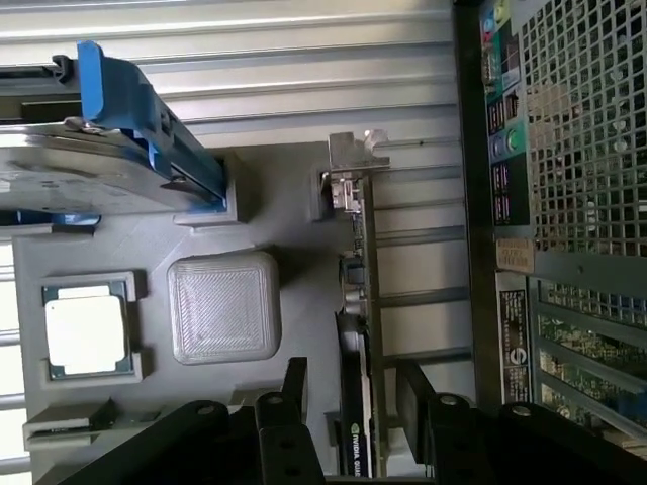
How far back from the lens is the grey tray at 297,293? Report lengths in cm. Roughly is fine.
24
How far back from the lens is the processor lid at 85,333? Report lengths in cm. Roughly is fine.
22
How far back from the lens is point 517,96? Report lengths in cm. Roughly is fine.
20
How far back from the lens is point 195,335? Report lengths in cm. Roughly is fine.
10
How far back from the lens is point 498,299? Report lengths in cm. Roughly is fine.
24
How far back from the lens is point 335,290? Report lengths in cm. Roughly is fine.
25
